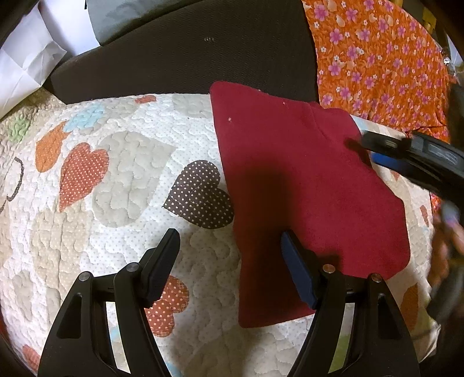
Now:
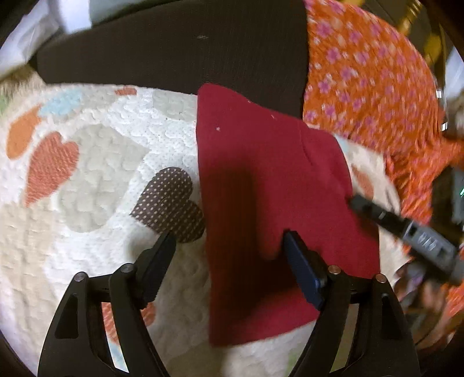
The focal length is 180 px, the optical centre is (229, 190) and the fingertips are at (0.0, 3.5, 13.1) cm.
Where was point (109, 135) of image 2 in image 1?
[136, 139]
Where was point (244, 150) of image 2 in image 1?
[260, 140]
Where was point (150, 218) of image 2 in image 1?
[181, 208]
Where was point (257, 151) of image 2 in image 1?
[273, 140]
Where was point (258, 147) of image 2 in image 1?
[273, 137]
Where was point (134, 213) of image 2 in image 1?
[166, 205]
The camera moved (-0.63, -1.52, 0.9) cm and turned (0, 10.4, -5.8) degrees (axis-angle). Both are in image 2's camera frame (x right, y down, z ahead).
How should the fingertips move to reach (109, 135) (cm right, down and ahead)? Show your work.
In image 1: (136, 139)
Lens distortion: too large to triangulate
Depth by eye ≈ 17.8 cm
Right of the camera ≈ -14.8 cm
Down from the camera ≈ -6.8 cm
Offset = (right, down, depth) - fingertips = (-14.8, -6.8, 17.8) - (0.0, 3.5, 13.1) = (-14.8, -10.3, 4.7) cm
Between the fingers? no
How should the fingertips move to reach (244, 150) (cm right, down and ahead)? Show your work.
In image 1: (260, 140)
Lens distortion: too large to triangulate
Depth by eye ≈ 15.7 cm
Right of the camera = (x - centre x) * depth / focal length = (244 - 229) * 15.7 / 180 = 1.3 cm
Down from the camera = (y - centre y) * depth / focal length = (150 - 190) * 15.7 / 180 = -3.5 cm
Offset = (right, down, depth) - fingertips = (1.3, -3.5, 15.7) - (0.0, 3.5, 13.1) = (1.3, -7.0, 2.6) cm
Between the fingers? no
